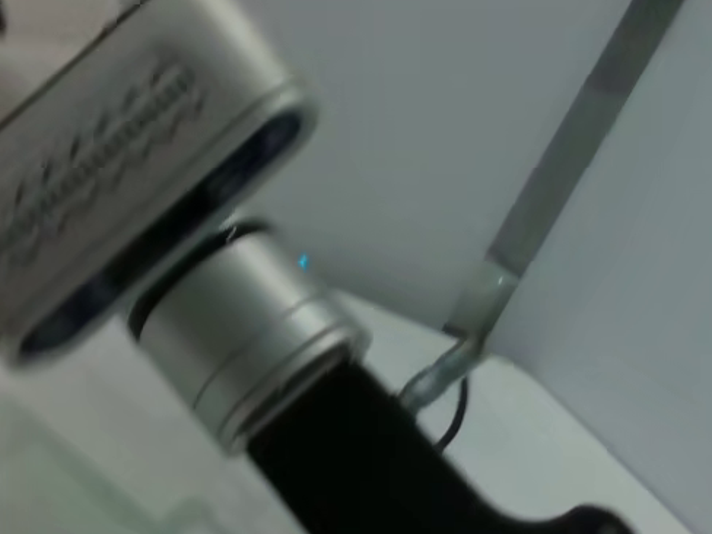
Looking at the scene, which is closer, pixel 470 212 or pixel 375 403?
pixel 375 403

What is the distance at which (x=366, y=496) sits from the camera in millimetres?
214

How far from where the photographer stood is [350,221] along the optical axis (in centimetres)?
83.5

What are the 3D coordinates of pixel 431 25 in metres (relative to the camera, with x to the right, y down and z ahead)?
(0.067, -0.216, 0.785)

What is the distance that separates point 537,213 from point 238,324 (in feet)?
2.29

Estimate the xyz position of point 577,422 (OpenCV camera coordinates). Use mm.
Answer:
(191, 134, 778)

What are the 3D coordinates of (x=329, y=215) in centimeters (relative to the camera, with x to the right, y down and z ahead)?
(-2.5, -4.9, 82.6)

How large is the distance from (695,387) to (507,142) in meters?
0.28

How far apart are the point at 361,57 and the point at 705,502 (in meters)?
0.46

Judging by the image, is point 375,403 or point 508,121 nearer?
point 375,403

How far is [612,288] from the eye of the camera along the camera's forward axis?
78.8 cm

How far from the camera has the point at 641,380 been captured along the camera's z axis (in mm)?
742

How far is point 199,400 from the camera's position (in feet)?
0.75

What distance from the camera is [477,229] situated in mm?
867

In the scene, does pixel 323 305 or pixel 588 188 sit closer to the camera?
pixel 323 305

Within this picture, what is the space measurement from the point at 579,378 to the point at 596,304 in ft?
0.22

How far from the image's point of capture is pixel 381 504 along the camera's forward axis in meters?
0.21

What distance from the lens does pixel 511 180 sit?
85.3cm

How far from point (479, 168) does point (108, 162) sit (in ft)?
2.28

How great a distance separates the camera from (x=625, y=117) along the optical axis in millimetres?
822

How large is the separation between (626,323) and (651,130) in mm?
175
